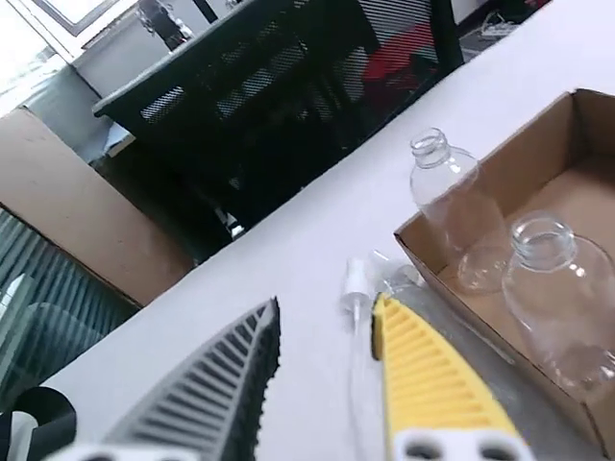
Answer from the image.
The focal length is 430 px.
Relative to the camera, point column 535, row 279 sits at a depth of 7.0 inches.
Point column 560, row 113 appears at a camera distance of 11.9 inches.
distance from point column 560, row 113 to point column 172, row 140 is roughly 19.2 inches
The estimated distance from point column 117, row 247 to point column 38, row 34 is 50.2 inches.
